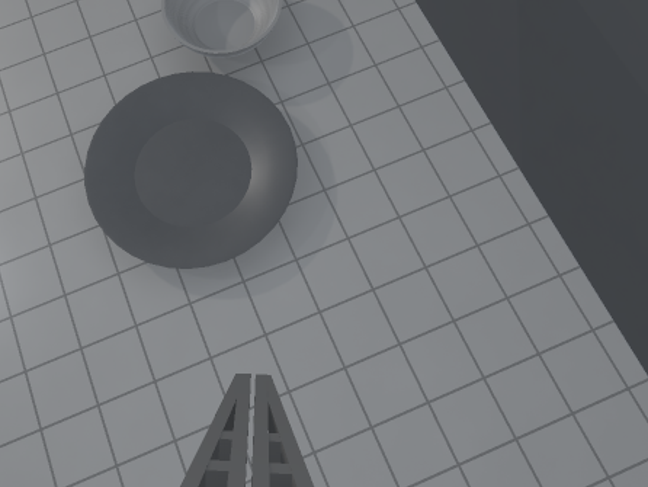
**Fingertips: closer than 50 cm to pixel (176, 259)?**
yes

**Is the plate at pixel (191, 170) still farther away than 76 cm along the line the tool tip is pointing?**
no

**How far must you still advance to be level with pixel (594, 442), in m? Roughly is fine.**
approx. 0.22 m

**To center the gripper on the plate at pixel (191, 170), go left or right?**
left

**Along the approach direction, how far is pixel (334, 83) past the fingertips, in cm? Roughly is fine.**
approx. 36 cm

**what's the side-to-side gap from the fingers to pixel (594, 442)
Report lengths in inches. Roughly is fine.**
9 in right

